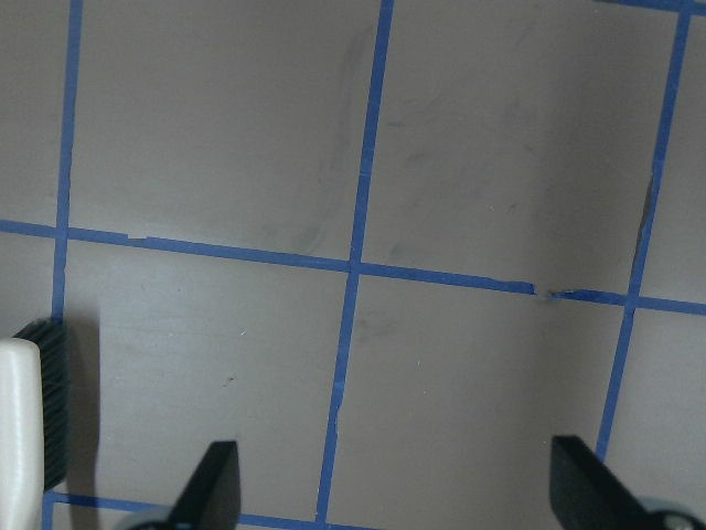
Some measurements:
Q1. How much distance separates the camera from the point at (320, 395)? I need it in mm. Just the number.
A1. 444

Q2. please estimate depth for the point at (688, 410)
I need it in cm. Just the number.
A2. 44.9

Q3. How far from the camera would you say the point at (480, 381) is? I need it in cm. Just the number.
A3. 44.4

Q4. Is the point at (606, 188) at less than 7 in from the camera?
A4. no

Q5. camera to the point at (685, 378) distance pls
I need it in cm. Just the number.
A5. 44.5

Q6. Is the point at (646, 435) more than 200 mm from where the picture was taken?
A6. yes

